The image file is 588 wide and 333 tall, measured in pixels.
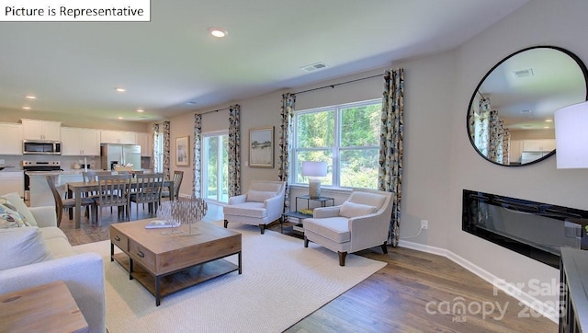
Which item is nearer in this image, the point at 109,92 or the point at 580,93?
the point at 580,93

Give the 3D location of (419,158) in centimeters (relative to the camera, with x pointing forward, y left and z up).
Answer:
(371, -173, 11)

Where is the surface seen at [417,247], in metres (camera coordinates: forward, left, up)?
(3.72, -1.71, -1.13)

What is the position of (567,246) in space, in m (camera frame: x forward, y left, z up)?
(2.13, -2.17, -0.63)

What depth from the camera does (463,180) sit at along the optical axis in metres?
3.21

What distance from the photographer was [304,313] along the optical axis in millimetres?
2174

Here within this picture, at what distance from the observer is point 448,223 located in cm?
346

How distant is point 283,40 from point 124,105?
564cm

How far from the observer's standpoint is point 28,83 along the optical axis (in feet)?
15.9

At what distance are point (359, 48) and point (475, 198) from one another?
223cm

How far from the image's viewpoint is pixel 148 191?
5414mm

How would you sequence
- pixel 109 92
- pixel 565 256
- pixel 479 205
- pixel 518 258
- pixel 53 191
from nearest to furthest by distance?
pixel 565 256
pixel 518 258
pixel 479 205
pixel 53 191
pixel 109 92

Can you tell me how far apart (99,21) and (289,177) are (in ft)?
11.7

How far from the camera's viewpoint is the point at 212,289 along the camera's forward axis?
8.34ft

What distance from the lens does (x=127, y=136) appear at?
9.35m

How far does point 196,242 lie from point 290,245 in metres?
1.62

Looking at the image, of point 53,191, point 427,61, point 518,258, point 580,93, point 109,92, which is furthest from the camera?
point 109,92

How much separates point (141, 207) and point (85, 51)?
4.18m

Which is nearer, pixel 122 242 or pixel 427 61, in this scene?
pixel 122 242

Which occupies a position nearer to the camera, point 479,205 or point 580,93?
point 580,93

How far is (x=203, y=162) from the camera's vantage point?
7.62m

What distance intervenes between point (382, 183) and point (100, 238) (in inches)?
168

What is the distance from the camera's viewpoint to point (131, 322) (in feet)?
6.64
